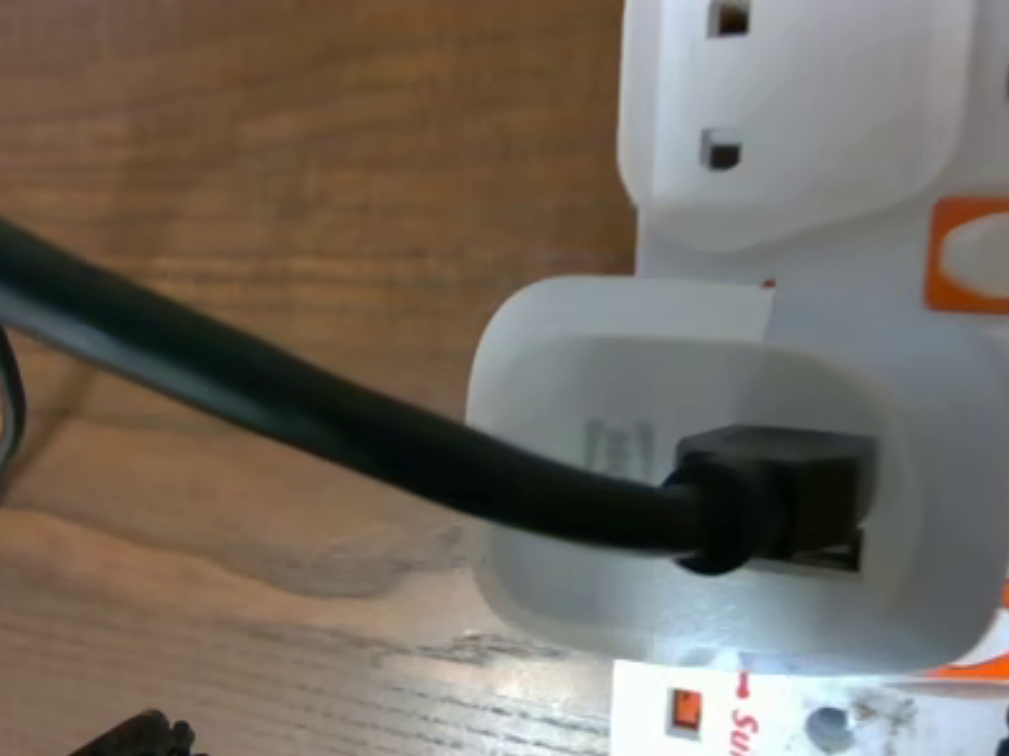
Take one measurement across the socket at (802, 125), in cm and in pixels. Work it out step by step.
Real size ≈ 4.7 cm
Endpoints: (619, 125), (962, 125)
Apparent size = 962 - 619 = 343 px
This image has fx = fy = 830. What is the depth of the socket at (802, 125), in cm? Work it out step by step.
Distance = focal length * real size / apparent size = 830 * 4.7 / 343 = 11.4 cm
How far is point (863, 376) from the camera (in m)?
0.089
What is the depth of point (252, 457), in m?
0.191
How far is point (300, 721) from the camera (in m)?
0.197
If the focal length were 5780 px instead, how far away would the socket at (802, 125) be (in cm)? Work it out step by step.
Distance = focal length * real size / apparent size = 5780 * 4.7 / 343 = 79.2 cm
